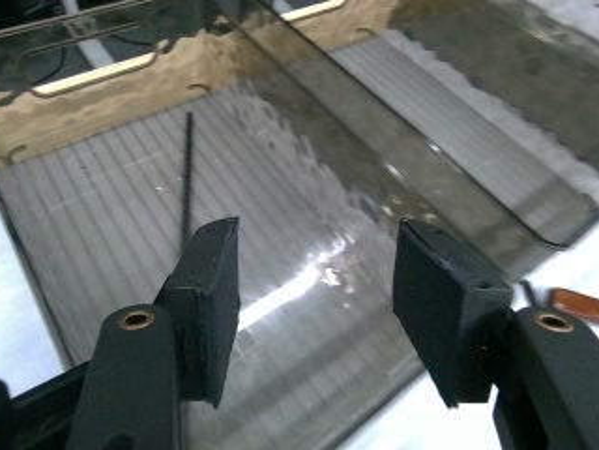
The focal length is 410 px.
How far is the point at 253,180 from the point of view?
0.894 feet

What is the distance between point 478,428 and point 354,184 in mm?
140

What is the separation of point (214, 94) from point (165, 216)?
11.6 cm

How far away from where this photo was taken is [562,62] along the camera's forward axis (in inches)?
11.79

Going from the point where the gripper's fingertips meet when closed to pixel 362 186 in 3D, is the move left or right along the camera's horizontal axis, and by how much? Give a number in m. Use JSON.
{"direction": "right", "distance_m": 0.028}

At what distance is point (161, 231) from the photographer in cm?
24.4

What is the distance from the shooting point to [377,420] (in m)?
0.205

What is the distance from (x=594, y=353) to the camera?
0.063 m

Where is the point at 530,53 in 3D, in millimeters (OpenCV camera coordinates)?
(175, -130, 314)

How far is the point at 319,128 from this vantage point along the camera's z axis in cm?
22.5

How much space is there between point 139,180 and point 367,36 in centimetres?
26.1

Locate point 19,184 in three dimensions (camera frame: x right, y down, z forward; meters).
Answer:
(-0.179, -0.026, 0.250)

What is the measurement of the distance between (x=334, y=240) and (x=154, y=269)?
10.9 centimetres

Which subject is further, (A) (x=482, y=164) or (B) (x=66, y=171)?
(A) (x=482, y=164)

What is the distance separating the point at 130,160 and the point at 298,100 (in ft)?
0.407

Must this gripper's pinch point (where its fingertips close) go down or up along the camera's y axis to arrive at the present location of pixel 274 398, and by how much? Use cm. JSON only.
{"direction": "down", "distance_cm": 7.9}

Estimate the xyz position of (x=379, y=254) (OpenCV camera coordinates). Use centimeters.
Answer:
(4.5, 1.6, 23.3)

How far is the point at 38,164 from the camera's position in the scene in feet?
0.854

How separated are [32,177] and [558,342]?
289 millimetres

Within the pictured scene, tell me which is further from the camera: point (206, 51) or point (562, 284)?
point (206, 51)

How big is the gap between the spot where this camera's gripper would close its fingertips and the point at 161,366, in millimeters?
63

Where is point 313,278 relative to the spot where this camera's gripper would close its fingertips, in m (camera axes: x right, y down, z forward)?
(0.003, 0.024, 0.126)

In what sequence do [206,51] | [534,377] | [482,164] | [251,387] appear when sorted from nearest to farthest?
[534,377]
[251,387]
[206,51]
[482,164]

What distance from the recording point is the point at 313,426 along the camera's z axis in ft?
0.647

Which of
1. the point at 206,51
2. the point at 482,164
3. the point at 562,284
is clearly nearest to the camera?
the point at 562,284

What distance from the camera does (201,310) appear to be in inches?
2.83
